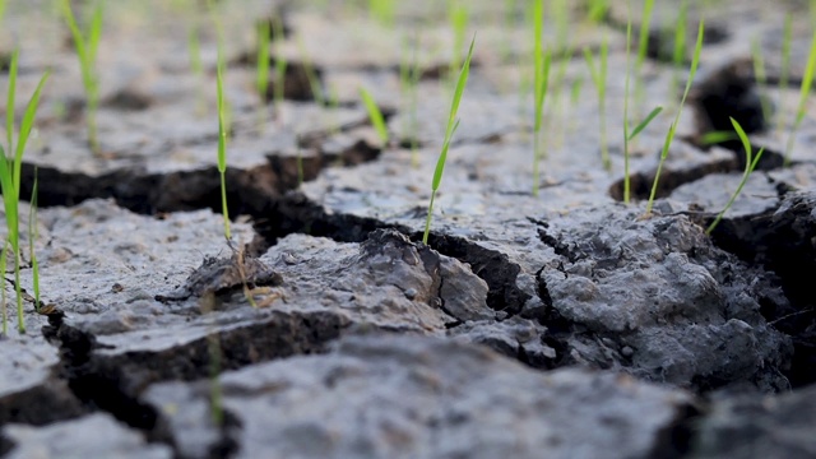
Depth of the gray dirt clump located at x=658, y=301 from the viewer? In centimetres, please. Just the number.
45
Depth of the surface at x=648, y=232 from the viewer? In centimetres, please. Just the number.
47
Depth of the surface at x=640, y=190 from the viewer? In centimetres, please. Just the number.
56
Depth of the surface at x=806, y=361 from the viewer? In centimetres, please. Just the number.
45
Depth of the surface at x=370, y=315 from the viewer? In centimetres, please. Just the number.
42
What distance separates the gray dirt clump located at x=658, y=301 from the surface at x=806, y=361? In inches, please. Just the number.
2
